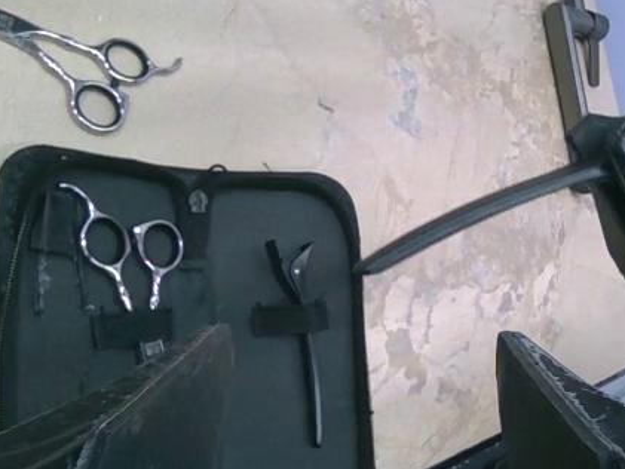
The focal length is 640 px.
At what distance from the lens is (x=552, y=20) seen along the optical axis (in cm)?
61.7

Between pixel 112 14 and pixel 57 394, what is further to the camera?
pixel 112 14

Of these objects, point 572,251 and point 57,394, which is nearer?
point 57,394

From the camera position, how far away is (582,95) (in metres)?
0.600

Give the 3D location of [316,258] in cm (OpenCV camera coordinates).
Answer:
(0.4, 1.4, 37.5)

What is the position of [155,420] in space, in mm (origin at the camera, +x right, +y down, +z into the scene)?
(-23, 28, 99)

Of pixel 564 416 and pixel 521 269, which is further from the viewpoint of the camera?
pixel 521 269

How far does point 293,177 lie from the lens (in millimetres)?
376

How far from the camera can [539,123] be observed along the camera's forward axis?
0.588 meters

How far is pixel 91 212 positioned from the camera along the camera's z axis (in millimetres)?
317

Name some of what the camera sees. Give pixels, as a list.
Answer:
- black comb (469,211)

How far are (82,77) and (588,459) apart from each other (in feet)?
1.066

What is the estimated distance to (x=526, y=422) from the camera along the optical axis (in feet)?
0.342

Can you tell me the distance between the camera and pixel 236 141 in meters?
0.388

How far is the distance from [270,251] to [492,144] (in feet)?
0.869

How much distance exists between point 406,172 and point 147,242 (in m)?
0.207

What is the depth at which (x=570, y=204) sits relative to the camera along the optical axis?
1.952 ft

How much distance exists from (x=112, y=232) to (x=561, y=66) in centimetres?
47.8
